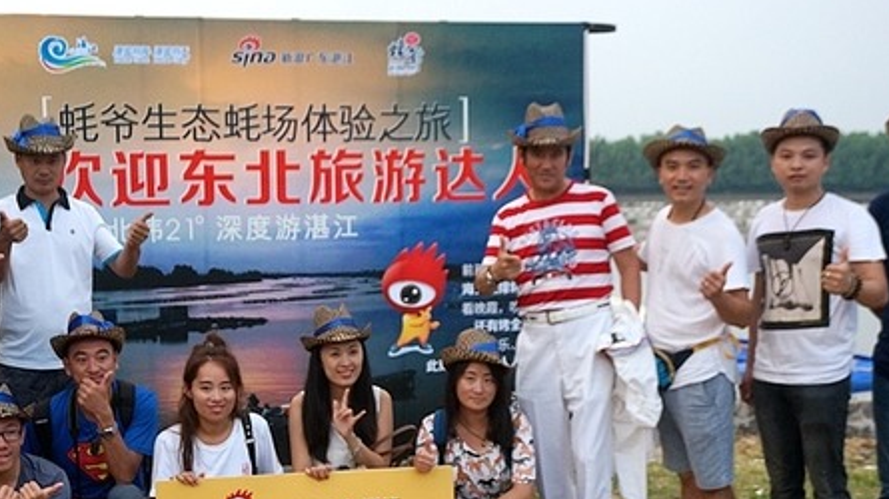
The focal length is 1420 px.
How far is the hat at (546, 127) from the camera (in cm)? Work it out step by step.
Edges: (513, 131), (580, 131)
Physical size ≈ 23.0 cm
Size in the image = 580 - 513 = 67 px
Distance from the camera = focal length * physical size / size in the image = 1420 * 23.0 / 67 = 487.5 cm
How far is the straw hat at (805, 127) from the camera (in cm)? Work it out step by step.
Edges: (761, 134), (839, 132)
Physical size ≈ 27.2 cm
Size in the image = sqrt((839 - 761)^2 + (134 - 132)^2) = 78 px
Distance from the camera = focal length * physical size / size in the image = 1420 * 27.2 / 78 = 495.2 cm
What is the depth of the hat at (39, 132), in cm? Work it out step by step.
Edges: (3, 138), (73, 144)
Physical size ≈ 26.4 cm
Size in the image = sqrt((73 - 3)^2 + (144 - 138)^2) = 70 px
Distance from the camera = focal length * physical size / size in the image = 1420 * 26.4 / 70 = 535.5 cm
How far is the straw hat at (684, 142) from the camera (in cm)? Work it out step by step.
Edges: (643, 149), (723, 148)
Physical size ≈ 28.6 cm
Size in the image = sqrt((723 - 643)^2 + (149 - 148)^2) = 80 px
Distance from the camera = focal length * physical size / size in the image = 1420 * 28.6 / 80 = 507.6 cm
